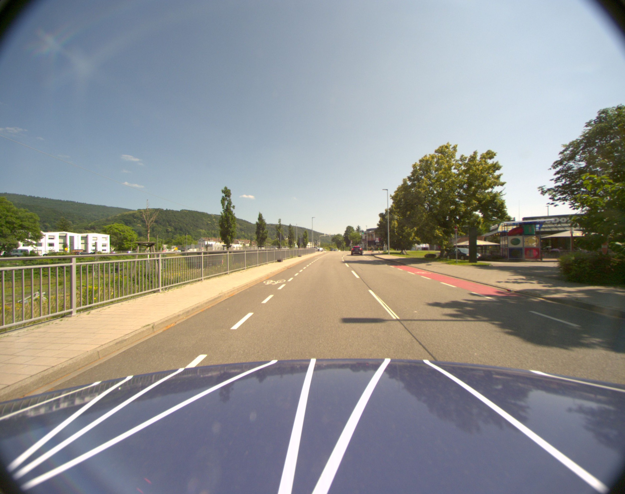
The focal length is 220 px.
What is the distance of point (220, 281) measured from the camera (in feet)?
34.4

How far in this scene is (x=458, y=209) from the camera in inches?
779

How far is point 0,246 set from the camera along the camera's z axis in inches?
2073

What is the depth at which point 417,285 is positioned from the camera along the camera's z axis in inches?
359

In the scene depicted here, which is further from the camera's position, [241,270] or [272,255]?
[272,255]

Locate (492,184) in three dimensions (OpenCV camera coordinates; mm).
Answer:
(15057, -5472, 18527)

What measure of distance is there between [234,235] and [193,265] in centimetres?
731

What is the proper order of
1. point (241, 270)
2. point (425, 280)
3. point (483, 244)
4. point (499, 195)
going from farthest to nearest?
point (483, 244), point (499, 195), point (241, 270), point (425, 280)

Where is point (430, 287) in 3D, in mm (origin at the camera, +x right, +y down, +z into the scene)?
(4703, 1516, 8821)

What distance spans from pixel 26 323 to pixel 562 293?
14.5 m

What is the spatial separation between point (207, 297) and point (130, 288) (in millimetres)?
2411

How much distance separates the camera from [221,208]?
1571 centimetres

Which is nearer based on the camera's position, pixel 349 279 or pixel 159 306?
pixel 159 306

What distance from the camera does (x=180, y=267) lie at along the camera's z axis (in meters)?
8.32

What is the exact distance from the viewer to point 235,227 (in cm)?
1630

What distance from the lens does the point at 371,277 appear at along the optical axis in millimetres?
11343

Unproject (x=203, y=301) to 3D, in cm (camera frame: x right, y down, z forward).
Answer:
(-333, 157, 661)

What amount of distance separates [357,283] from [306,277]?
11.1 ft

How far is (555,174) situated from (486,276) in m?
9.94

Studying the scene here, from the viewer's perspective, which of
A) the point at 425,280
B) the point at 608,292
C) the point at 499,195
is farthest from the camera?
the point at 499,195

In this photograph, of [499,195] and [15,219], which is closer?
[499,195]

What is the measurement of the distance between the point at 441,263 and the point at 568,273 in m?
9.50

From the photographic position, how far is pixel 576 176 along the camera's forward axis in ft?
46.8
